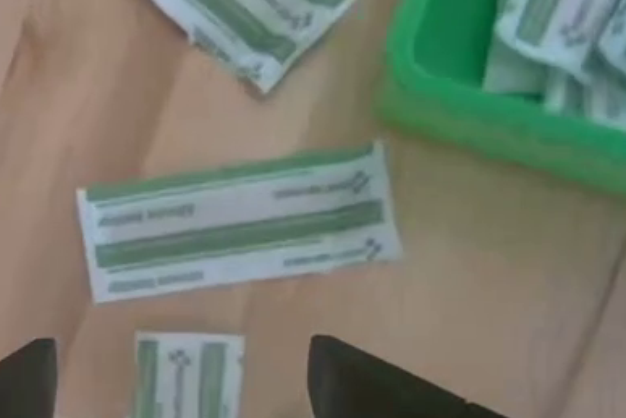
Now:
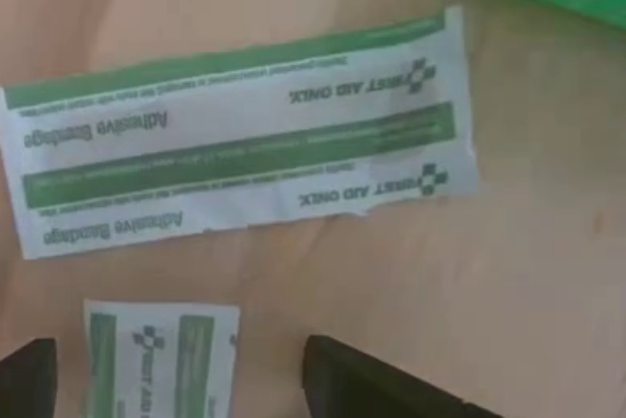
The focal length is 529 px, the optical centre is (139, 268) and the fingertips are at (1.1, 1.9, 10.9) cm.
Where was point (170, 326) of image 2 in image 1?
[195, 350]
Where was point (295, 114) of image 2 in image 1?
[279, 206]
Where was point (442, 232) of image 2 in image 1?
[381, 284]
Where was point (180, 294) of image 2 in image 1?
[202, 327]
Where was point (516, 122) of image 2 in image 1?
[427, 212]
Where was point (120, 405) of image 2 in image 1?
[159, 406]
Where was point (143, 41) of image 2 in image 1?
[178, 159]
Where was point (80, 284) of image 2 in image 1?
[133, 320]
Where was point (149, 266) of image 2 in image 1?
[181, 307]
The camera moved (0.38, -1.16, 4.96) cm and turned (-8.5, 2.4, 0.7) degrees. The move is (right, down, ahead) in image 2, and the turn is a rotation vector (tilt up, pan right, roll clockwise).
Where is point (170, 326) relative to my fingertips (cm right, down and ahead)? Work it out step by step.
Match in image 1: (195, 350)
Lens distortion: small
Without the rotation = (195, 350) rotated by (8.5, -2.4, -0.7) degrees = (173, 270)
Shift in y = 270 - 326 = -56 px
Pixels from centre = 270 - 268 = 2 px
Depth = (focal length · move down - pixels from centre · move ahead) / shift = (529 · (-1.16) - 2 · 4.96) / (-56) = (-613.64 - 9.92) / (-56) = -623.56 / (-56) = 11.1 cm
Right of the camera = (x - centre x) · depth / focal length = (170 - 139) · 11.1 / 529 = 0.7 cm
Down from the camera = (y - centre y) · depth / focal length = (326 - 268) · 11.1 / 529 = 1.2 cm
From the fingertips = (right, down, depth) - fingertips = (0.7, 1.2, 11.1) - (1.1, 1.9, 10.9) = (-0.4, -0.7, 0.2) cm
Is that point where the fingertips would close? yes
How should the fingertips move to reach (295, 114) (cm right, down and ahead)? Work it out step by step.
Match in image 1: (279, 206)
Lens distortion: small
Without the rotation = (279, 206) rotated by (8.5, -2.4, -0.7) degrees = (258, 124)
Shift in x = 258 - 295 = -37 px
Pixels from centre = 258 - 139 = 119 px
Depth = (focal length · move right - pixels from centre · move ahead) / shift = (529 · 0.38 - 119 · 4.96) / (-37) = (201.02 - 590.24) / (-37) = -389.22 / (-37) = 10.5 cm
Right of the camera = (x - centre x) · depth / focal length = (295 - 139) · 10.5 / 529 = 3.1 cm
Down from the camera = (y - centre y) · depth / focal length = (114 - 268) · 10.5 / 529 = -3.1 cm
From the fingertips = (right, down, depth) - fingertips = (3.1, -3.1, 10.5) - (1.1, 1.9, 10.9) = (2.0, -5.0, -0.4) cm
Is that point where the fingertips would close? no
